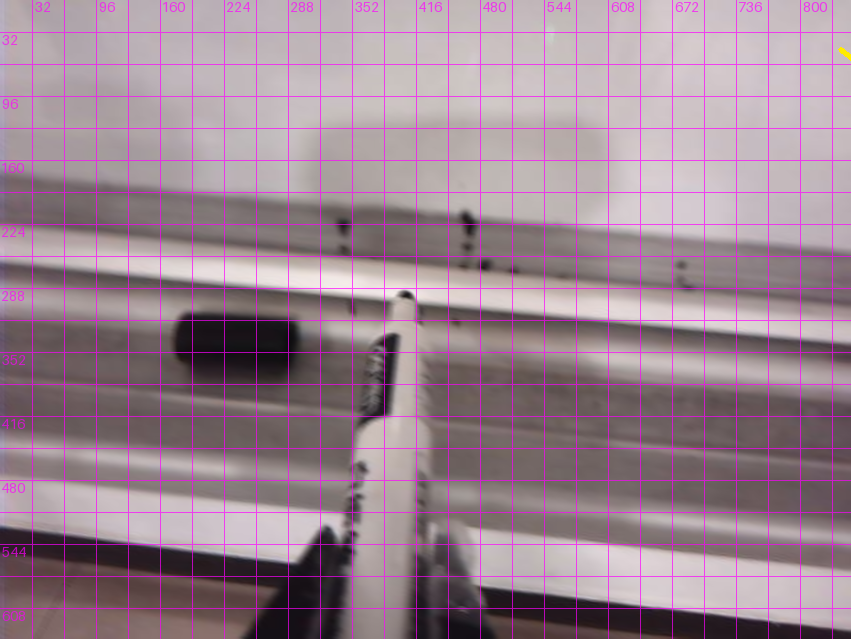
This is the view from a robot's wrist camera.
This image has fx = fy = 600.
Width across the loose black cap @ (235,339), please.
1.4 cm

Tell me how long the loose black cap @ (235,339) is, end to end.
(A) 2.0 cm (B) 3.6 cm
B

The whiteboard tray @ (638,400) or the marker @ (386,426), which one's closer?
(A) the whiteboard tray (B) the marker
B

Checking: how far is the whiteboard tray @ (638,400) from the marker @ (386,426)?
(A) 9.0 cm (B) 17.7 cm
A

